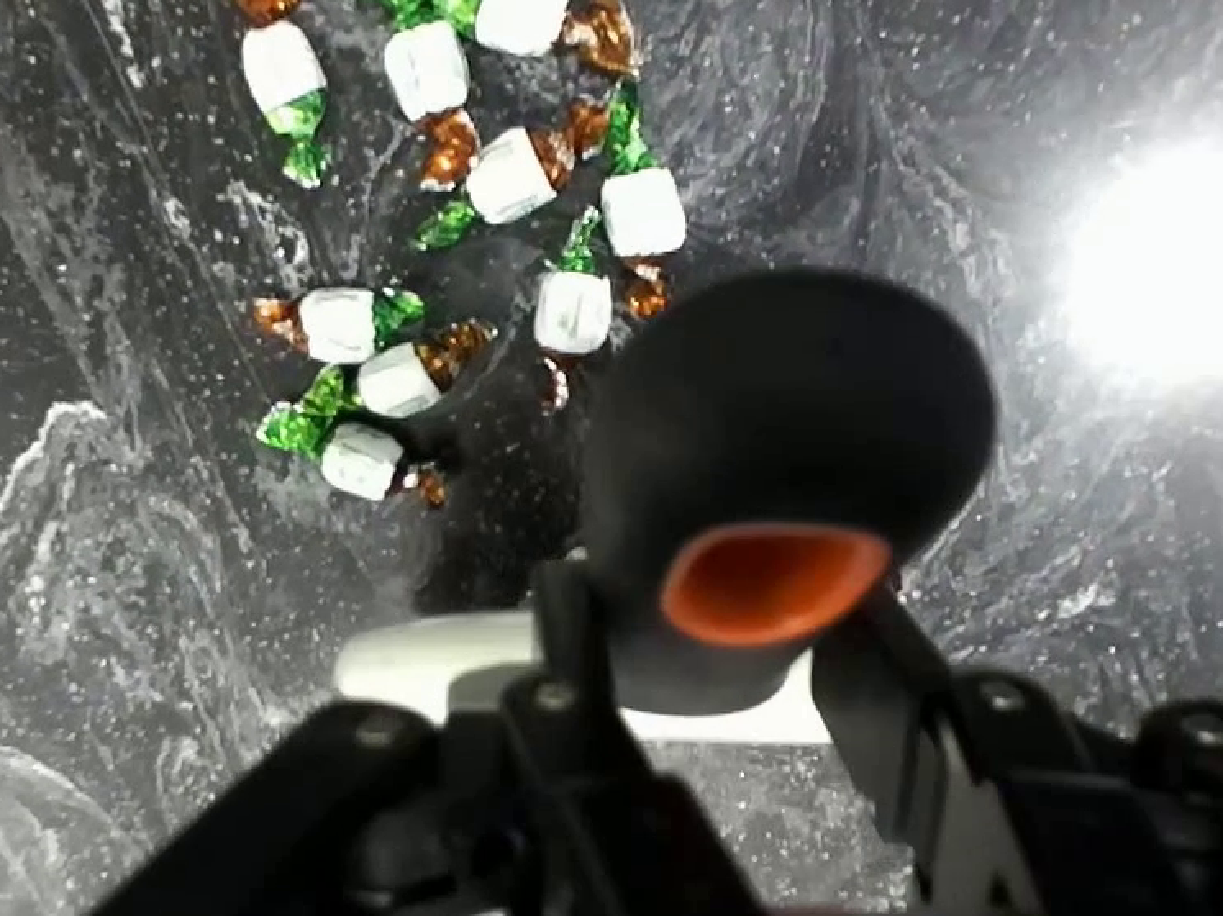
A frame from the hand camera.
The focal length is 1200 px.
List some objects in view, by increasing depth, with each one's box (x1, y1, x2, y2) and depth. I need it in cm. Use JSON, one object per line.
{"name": "white plastic object", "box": [600, 167, 687, 257], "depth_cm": 32.1}
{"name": "white plastic object", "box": [464, 128, 557, 224], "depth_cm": 32.3}
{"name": "white plastic object", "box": [382, 20, 469, 121], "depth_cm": 32.3}
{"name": "white plastic object", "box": [241, 20, 326, 115], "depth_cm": 33.1}
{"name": "white plastic object", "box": [534, 270, 613, 356], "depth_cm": 33.7}
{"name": "white plastic object", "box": [357, 342, 443, 418], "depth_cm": 34.8}
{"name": "wrapped candy", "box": [356, 321, 493, 418], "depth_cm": 34.8}
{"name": "wrapped candy", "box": [251, 287, 426, 364], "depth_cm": 35.0}
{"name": "white plastic object", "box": [297, 287, 377, 364], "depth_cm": 35.0}
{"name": "wrapped candy", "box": [256, 365, 444, 506], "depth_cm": 36.3}
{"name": "white plastic object", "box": [321, 423, 403, 501], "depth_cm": 36.3}

